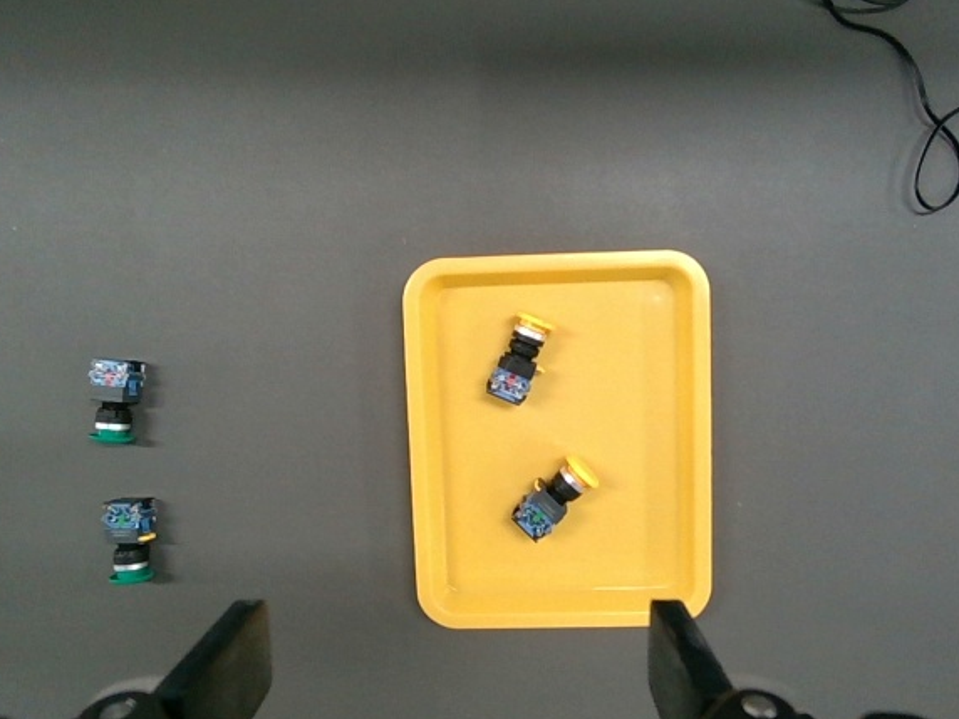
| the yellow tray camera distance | 59.3 cm. |
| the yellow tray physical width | 26.7 cm. |
